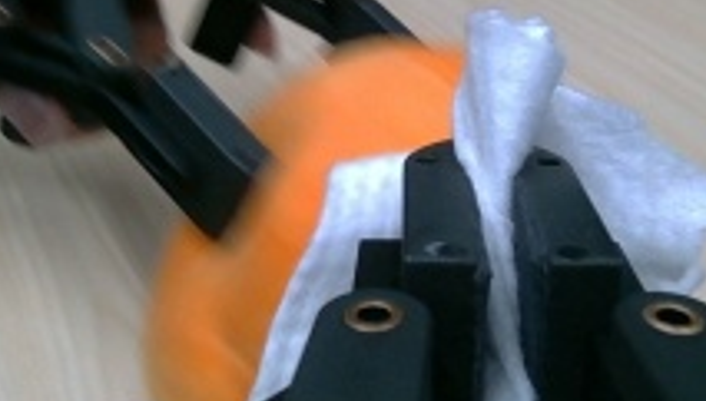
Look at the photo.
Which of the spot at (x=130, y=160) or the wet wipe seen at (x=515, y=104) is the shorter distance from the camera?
the wet wipe seen at (x=515, y=104)

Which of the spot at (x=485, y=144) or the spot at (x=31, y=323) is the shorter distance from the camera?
the spot at (x=485, y=144)

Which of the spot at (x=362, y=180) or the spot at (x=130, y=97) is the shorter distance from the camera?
the spot at (x=362, y=180)

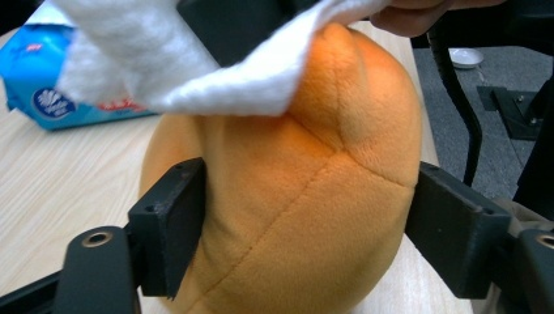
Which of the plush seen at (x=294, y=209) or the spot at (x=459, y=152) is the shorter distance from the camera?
the plush seen at (x=294, y=209)

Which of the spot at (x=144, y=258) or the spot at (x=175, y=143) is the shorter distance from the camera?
the spot at (x=144, y=258)

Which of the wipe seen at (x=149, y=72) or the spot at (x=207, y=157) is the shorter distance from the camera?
the wipe seen at (x=149, y=72)

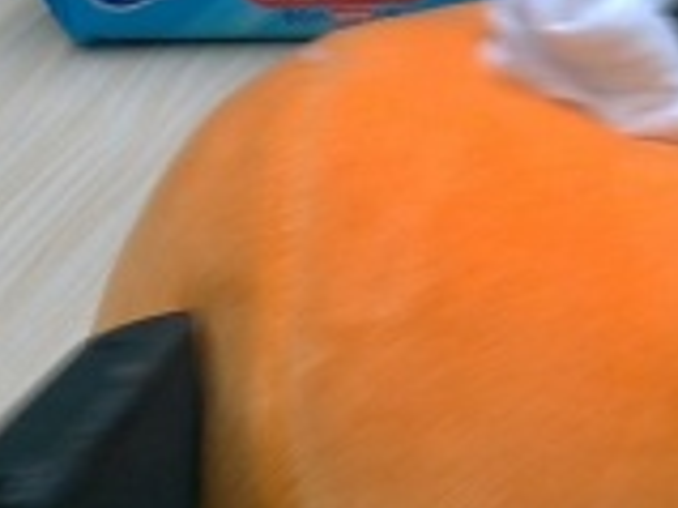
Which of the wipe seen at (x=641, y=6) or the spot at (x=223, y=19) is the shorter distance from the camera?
the wipe seen at (x=641, y=6)

